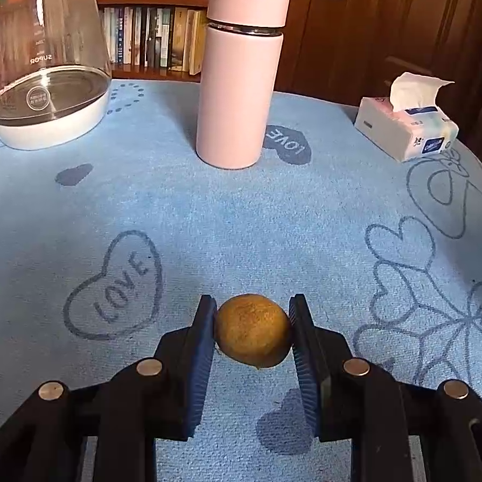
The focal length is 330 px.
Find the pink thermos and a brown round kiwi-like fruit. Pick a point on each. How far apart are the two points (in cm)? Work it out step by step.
Pink thermos: at (243, 75), depth ≈ 24.3 cm
Brown round kiwi-like fruit: at (253, 330), depth ≈ 10.5 cm
Offset in the image plane ≈ 15.0 cm
Depth offset = 24.3 − 10.5 = 13.8 cm
Distance = √(offset in the image plane² + depth offset²) = √(15.0² + 13.8²) = 20.4 cm
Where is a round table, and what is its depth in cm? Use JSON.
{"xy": [41, 242], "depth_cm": 19.7}
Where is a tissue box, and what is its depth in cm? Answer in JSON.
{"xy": [410, 128], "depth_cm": 34.4}
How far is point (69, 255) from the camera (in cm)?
19.5
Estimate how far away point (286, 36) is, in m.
1.009
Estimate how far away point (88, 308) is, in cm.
17.2
